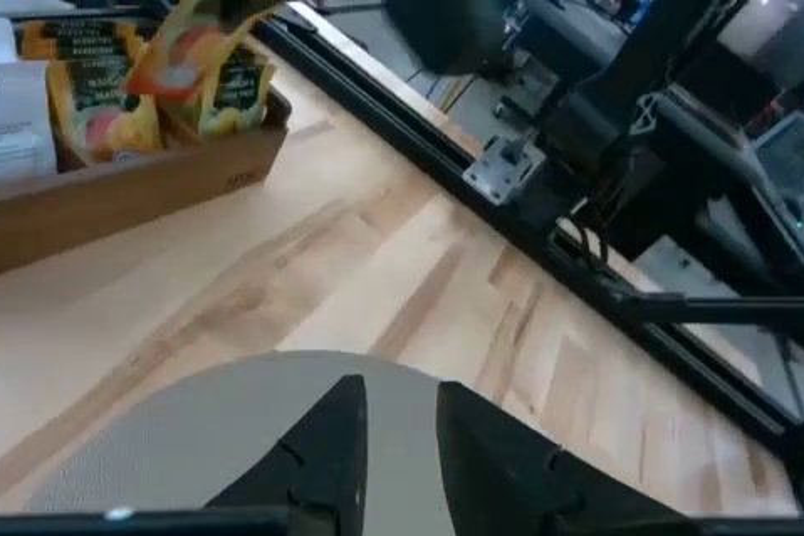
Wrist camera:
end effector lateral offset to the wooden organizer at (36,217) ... left: 6.6 in
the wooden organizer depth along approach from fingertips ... 6.4 in
